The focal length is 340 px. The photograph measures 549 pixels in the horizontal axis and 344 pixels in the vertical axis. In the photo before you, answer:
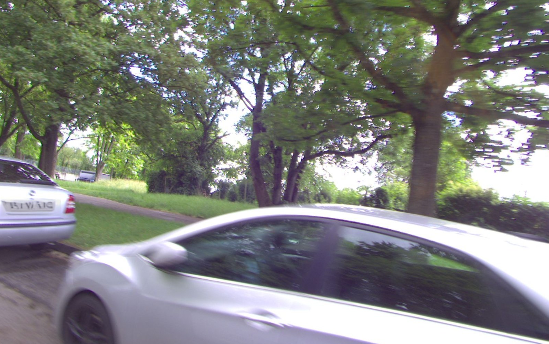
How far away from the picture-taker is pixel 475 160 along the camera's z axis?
616cm

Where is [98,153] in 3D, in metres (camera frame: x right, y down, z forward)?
(-22.85, -2.25, 44.08)

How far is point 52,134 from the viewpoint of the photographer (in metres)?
11.4

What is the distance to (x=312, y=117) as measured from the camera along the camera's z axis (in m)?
7.10

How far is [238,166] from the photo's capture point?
42.7 meters

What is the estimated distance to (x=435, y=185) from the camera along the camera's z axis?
5415 mm

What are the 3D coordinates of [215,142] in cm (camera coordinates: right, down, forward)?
(-474, -228, 2736)

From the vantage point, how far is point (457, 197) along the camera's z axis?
1396 cm

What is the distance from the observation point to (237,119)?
85.1ft

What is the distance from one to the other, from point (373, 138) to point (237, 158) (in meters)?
23.2

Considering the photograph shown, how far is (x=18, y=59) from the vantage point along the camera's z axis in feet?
24.5

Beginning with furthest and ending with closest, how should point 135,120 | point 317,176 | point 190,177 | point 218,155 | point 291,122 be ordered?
point 218,155, point 190,177, point 317,176, point 135,120, point 291,122

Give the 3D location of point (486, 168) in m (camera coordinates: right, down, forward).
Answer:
(3.92, -0.05, 6.36)

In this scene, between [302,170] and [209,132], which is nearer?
[302,170]

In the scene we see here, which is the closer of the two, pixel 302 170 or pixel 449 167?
pixel 302 170

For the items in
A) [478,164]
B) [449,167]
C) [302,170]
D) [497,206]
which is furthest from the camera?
[449,167]

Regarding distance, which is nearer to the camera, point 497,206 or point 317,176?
point 497,206

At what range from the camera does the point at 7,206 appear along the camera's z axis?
4.26 metres

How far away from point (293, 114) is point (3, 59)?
622 centimetres

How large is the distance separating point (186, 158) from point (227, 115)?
14.7 feet

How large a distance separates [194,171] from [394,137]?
16.4m

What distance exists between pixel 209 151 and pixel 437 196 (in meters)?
23.0

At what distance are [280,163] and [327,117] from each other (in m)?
9.79
